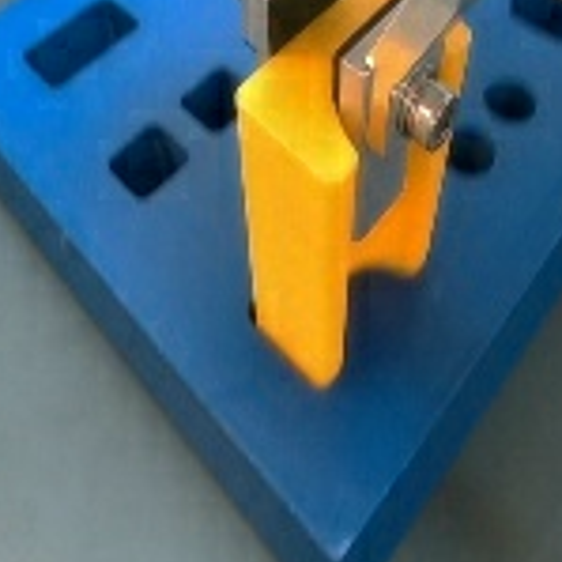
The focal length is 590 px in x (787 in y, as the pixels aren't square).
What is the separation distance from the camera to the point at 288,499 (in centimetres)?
14.4

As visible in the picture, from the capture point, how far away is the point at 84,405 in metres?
0.219

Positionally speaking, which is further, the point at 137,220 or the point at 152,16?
the point at 152,16

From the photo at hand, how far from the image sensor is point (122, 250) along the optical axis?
186mm

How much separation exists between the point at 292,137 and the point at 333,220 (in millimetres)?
15

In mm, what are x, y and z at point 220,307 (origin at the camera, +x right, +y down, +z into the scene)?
(-17, 6, 173)

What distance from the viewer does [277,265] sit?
0.472 feet

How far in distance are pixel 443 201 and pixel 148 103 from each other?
110mm

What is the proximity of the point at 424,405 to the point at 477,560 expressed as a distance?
0.179 feet

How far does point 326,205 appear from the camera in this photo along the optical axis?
0.117m

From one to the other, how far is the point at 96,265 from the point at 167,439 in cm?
5.5

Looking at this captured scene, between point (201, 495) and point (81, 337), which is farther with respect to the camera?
point (81, 337)

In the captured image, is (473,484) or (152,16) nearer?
(473,484)

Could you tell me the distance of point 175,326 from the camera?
0.560 ft

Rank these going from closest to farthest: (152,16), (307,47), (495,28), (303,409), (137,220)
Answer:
(307,47), (303,409), (137,220), (495,28), (152,16)

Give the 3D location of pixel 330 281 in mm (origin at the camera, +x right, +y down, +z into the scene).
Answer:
(11, 0, 134)

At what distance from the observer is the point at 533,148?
19.4cm

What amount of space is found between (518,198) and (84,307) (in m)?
0.161

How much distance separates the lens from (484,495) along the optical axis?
190 mm

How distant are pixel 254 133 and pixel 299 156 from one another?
13 mm

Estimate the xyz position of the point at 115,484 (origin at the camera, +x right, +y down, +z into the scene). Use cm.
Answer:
(-5.7, 5.2, 20.2)

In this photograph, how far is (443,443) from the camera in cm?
16.6

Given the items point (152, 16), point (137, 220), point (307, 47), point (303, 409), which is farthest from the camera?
point (152, 16)
